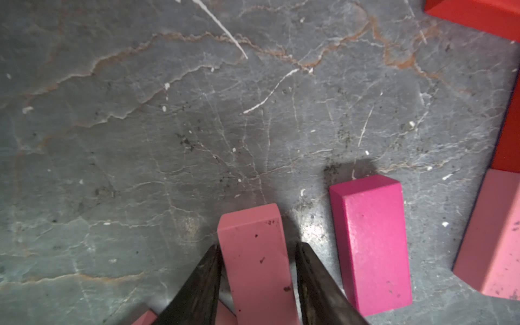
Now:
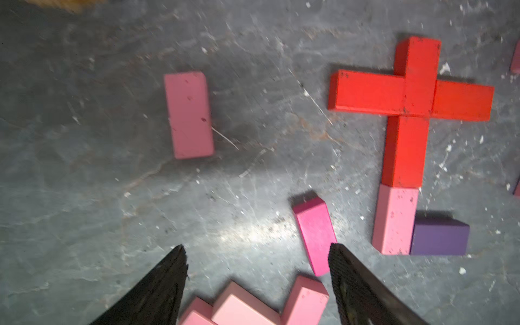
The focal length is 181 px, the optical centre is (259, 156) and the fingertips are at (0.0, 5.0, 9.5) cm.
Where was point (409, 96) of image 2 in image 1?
out of view
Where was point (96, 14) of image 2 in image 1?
out of view
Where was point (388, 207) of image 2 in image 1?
[512, 212]
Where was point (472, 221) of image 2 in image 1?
out of view
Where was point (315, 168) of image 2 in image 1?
[381, 120]
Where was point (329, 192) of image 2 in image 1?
[397, 170]
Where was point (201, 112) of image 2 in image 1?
out of view
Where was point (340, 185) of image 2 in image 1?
[419, 161]
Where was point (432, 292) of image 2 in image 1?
out of view
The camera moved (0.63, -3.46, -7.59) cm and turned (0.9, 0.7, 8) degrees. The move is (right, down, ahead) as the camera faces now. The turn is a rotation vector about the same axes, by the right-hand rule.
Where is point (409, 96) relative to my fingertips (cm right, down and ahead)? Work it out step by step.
Match in image 1: out of view, so can't triangulate
Estimated depth ≈ 15.6 cm
Right of the camera ≈ 12.9 cm
Down from the camera ≈ -4.8 cm
From the fingertips = (right, down, depth) - fingertips = (12.9, -4.8, 15.6) - (0.0, 5.0, 9.5) = (12.9, -9.8, 6.1) cm
Is that point where the fingertips would close? no
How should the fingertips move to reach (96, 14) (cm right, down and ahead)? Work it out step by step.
Match in image 1: out of view, so can't triangulate
Estimated depth ≈ 14.0 cm
Right of the camera ≈ -12.7 cm
Down from the camera ≈ -10.3 cm
From the fingertips = (right, down, depth) - fingertips = (-12.7, -10.3, 14.0) - (0.0, 5.0, 9.5) = (-12.7, -15.3, 4.5) cm
Is that point where the fingertips would close? no
